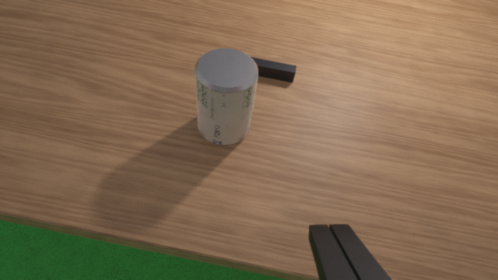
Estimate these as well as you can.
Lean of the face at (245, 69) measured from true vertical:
90 degrees
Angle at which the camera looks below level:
54 degrees
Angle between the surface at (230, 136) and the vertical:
0 degrees
